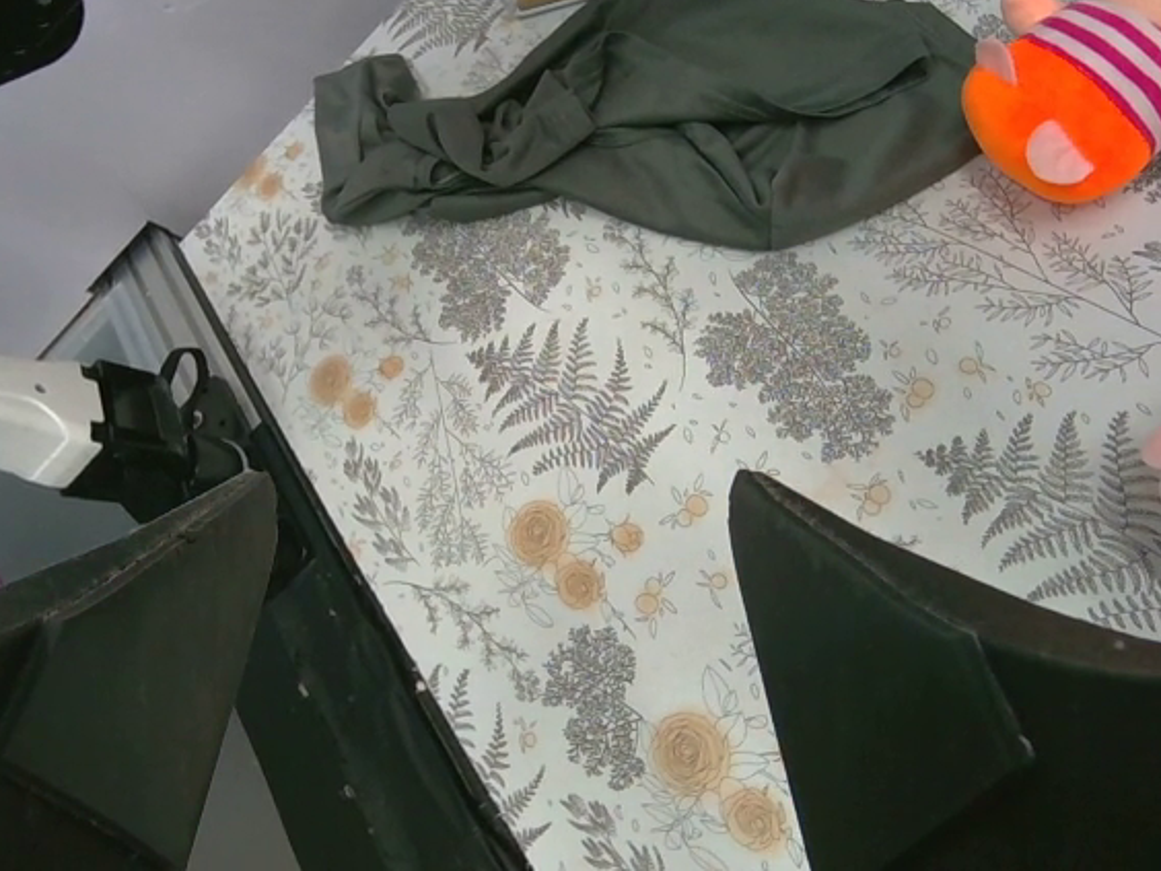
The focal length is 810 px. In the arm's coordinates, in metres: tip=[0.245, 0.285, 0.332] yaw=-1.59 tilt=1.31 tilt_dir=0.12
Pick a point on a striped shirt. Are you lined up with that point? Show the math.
Striped shirt: at (1110, 42)
Going straight down, the gripper lands at: (796, 641)
Gap right in the picture ≈ 0.180 m
Gap up in the picture ≈ 0.239 m
Picture right, in the arm's axes = (cos(yaw), sin(yaw)) = (cos(-1.59), sin(-1.59)) = (-0.019, -1.000)
Picture up, in the arm's axes = (-sin(yaw), cos(yaw)) = (1.000, -0.019)
Move = gap right * picture right + gap up * picture up = 0.180 * (-0.019, -1.000) + 0.239 * (1.000, -0.019) = (0.236, -0.185) m
Goal = tip + move = (0.245, 0.285) + (0.236, -0.185) = (0.481, 0.100) m
Distance to move = sqrt(0.236^2 + (-0.185)^2) = 0.300 m
Lined up (within 0.02 m)? 0.300 >= 0.02, so no
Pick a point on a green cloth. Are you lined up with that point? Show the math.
Green cloth: at (752, 110)
Going straight down, the gripper lands at: (796, 641)
Gap right in the picture ≈ 0.020 m (measured parallel to the ground, though from here the point appears left of the landing spot)
Gap up in the picture ≈ 0.303 m
Picture right, in the arm's axes = (cos(yaw), sin(yaw)) = (cos(-1.59), sin(-1.59)) = (-0.019, -1.000)
Picture up, in the arm's axes = (-sin(yaw), cos(yaw)) = (1.000, -0.019)
Move = gap right * picture right + gap up * picture up = 0.020 * (-0.019, -1.000) + 0.303 * (1.000, -0.019) = (0.303, -0.026) m
Goal = tip + move = (0.245, 0.285) + (0.303, -0.026) = (0.548, 0.259) m
Distance to move = sqrt(0.303^2 + (-0.026)^2) = 0.304 m
Lined up (within 0.02 m)? 0.304 >= 0.02, so no
